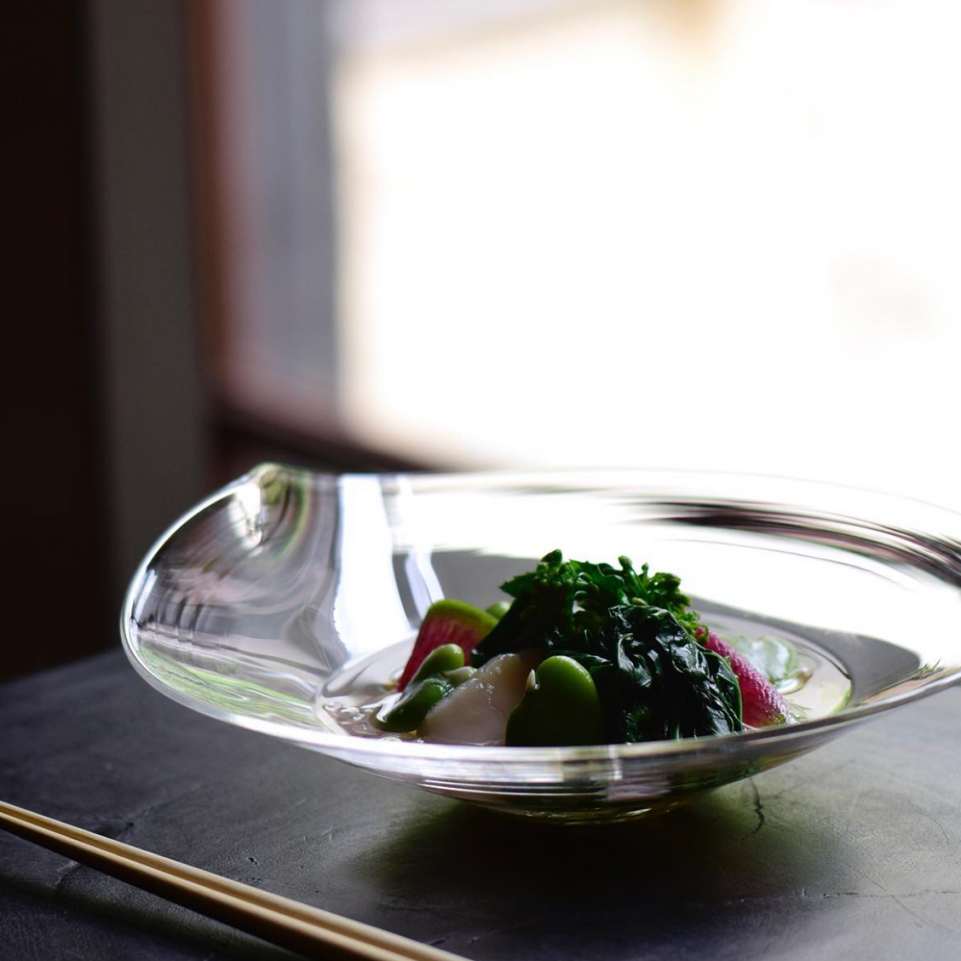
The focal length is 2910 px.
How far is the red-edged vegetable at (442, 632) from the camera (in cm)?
72.7
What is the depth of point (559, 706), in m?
0.645
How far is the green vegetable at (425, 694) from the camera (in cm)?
69.8
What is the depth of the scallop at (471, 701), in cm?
67.4
